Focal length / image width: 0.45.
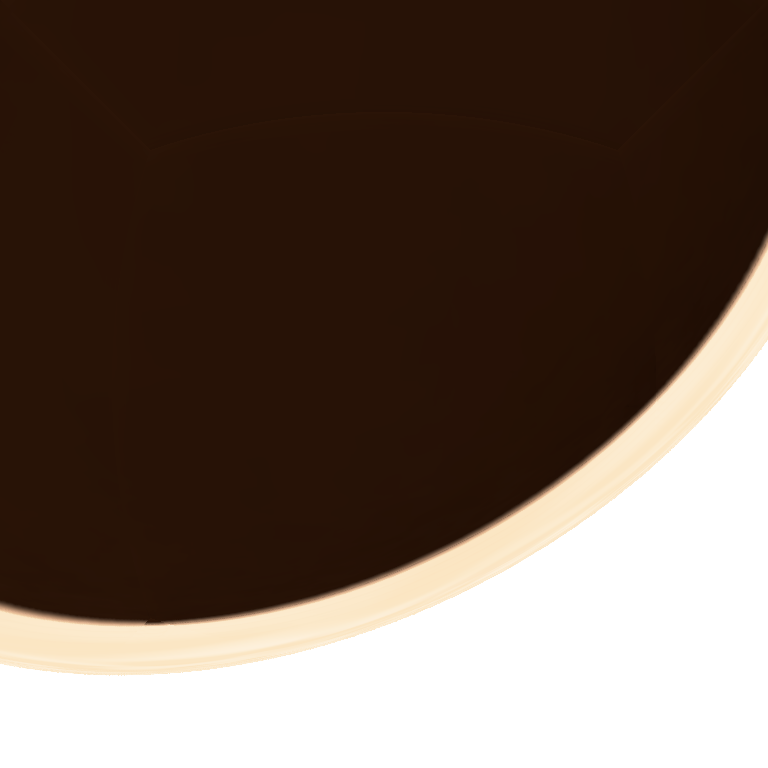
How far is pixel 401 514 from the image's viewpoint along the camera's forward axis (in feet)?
0.906

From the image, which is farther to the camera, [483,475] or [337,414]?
[483,475]

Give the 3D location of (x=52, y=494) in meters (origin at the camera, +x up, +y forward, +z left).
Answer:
(-0.052, 0.103, 0.155)

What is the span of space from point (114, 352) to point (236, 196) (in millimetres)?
57

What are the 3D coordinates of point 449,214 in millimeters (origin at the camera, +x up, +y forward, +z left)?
(49, 91, -19)

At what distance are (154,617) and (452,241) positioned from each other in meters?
0.534

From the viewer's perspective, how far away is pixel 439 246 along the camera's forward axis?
0.099m

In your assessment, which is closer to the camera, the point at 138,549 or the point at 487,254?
the point at 487,254

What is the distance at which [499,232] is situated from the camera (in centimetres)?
10.2

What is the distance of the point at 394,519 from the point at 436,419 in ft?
0.470

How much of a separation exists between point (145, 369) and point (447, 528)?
0.389 m

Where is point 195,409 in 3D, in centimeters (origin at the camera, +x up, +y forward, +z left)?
(-0.9, 10.8, 6.5)

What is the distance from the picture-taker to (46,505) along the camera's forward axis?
0.346 ft

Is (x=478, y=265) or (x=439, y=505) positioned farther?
(x=439, y=505)

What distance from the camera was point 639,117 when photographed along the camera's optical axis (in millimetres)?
78

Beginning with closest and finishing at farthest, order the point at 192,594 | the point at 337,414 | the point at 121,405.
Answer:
the point at 121,405, the point at 337,414, the point at 192,594

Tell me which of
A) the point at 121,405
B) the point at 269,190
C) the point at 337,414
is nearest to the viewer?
the point at 269,190

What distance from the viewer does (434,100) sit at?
0.210ft

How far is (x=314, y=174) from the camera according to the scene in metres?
0.070

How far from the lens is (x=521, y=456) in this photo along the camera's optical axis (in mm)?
293

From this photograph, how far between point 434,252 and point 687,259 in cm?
21.5

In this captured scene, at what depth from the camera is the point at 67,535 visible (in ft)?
0.420

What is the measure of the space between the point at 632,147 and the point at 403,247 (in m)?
0.107
